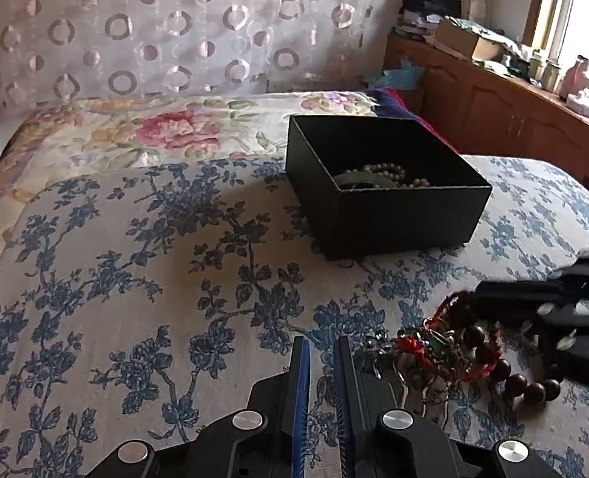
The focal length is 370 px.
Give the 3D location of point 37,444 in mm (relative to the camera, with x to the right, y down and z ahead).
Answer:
(-131, 99, 131)

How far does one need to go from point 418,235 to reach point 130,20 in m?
1.985

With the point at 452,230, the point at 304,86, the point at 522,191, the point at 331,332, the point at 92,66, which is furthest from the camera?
the point at 304,86

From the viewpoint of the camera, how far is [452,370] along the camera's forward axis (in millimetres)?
169

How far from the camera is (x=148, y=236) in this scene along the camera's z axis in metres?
0.260

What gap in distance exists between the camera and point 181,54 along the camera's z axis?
1789 millimetres

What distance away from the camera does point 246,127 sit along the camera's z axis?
1.142 meters

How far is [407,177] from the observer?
0.346 meters

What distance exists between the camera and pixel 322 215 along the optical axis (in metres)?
0.253

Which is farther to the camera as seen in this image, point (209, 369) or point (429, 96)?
point (429, 96)

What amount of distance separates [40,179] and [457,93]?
179.1 cm

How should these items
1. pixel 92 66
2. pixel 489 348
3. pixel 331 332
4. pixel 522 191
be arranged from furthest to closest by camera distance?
pixel 92 66
pixel 522 191
pixel 331 332
pixel 489 348

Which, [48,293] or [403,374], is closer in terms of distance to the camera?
[403,374]

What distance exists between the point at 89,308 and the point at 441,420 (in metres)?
0.213

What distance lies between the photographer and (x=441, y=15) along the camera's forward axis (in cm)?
178.1

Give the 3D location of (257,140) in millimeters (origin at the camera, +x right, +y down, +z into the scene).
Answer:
(-111, -289, 1070)

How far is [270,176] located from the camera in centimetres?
33.7

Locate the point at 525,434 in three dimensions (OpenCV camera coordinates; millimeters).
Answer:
(125, 107, 153)

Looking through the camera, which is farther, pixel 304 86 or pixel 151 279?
pixel 304 86

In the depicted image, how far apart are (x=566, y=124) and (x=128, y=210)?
4.917 feet

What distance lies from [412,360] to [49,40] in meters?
2.179

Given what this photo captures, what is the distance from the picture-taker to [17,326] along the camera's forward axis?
18.3 centimetres

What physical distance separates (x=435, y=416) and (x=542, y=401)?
2.73 inches
